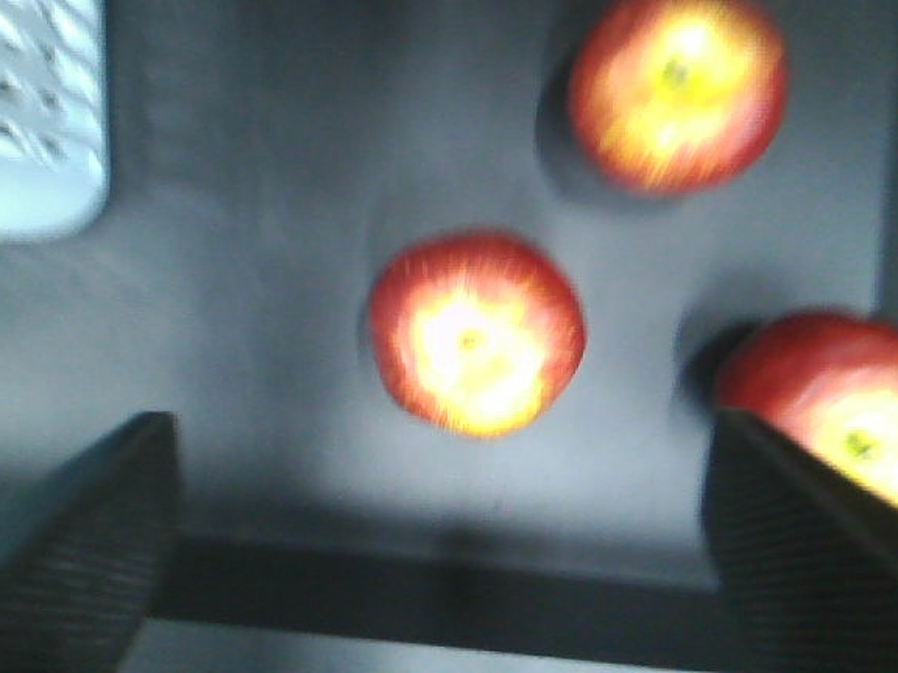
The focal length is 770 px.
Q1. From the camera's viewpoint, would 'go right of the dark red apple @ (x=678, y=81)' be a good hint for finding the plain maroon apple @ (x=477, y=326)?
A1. No

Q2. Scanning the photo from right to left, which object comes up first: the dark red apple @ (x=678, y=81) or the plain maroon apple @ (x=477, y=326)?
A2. The dark red apple

